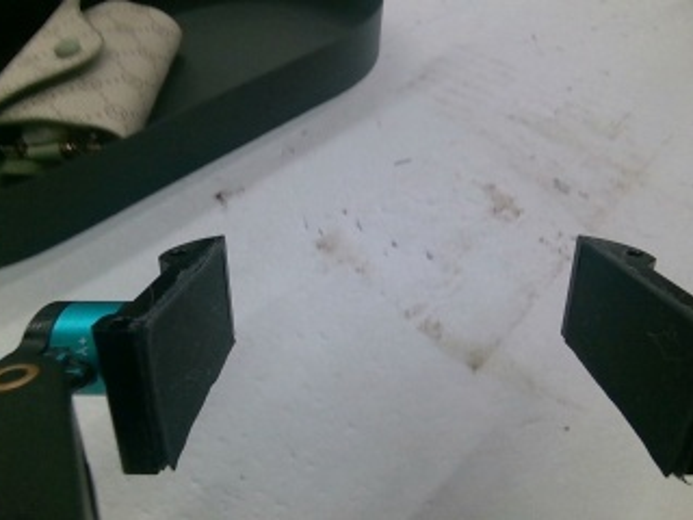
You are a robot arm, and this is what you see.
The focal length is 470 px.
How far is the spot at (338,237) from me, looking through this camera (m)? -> 0.182m
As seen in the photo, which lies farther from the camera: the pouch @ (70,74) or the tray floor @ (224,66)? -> The tray floor
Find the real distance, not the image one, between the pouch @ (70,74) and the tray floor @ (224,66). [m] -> 0.085m
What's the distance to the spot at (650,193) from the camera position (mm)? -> 204mm
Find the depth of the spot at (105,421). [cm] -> 12.0cm
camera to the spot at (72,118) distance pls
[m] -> 0.186m
